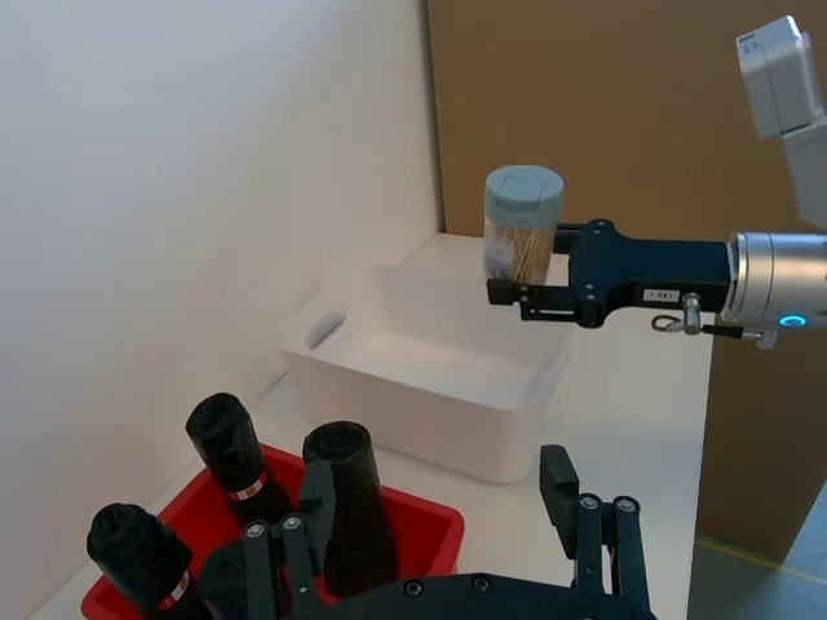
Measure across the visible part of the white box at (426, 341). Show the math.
Actual size: about 21.7 cm
Edge pixels: (391, 448), (449, 274)
Size in pixels = sqrt((449 - 391)^2 + (448 - 274)^2) = 183 px
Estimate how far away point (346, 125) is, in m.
0.720
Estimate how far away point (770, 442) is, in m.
0.920
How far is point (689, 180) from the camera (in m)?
0.761
